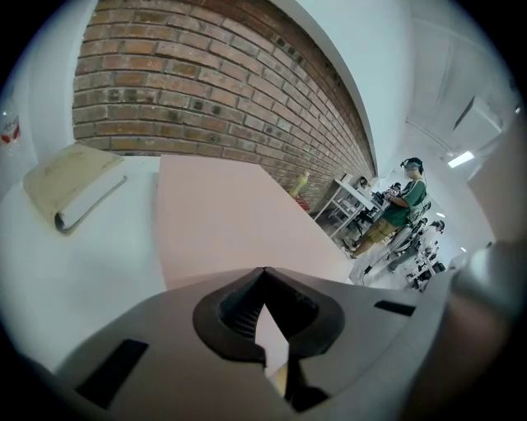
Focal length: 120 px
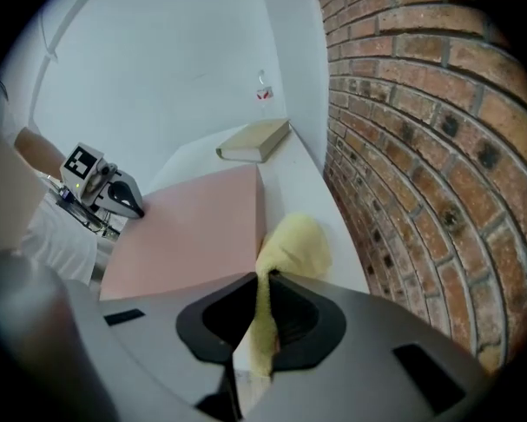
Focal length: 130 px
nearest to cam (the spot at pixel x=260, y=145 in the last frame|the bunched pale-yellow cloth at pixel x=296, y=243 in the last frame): bunched pale-yellow cloth at pixel x=296, y=243 in the last frame
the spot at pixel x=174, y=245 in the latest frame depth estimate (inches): 6
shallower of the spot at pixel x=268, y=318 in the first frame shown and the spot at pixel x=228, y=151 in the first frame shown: spot at pixel x=268, y=318 in the first frame shown
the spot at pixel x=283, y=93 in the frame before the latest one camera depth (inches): 19
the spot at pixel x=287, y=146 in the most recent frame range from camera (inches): 14
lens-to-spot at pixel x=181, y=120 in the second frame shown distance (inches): 22
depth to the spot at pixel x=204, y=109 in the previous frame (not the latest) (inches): 15
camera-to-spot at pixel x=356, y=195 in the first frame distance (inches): 57
